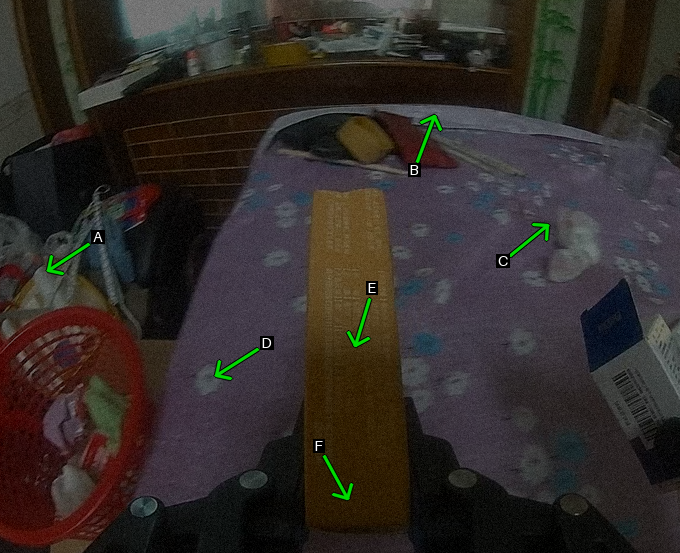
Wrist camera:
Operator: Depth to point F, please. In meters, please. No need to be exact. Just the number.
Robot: 0.07
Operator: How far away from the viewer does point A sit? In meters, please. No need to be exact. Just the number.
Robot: 0.68
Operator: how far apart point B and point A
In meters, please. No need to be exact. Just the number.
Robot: 0.92
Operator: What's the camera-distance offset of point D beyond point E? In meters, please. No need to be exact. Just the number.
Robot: 0.16
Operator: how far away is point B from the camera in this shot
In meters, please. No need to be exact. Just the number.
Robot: 0.64
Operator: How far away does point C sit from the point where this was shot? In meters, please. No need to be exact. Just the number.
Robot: 0.38
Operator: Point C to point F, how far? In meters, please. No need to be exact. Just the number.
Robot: 0.41
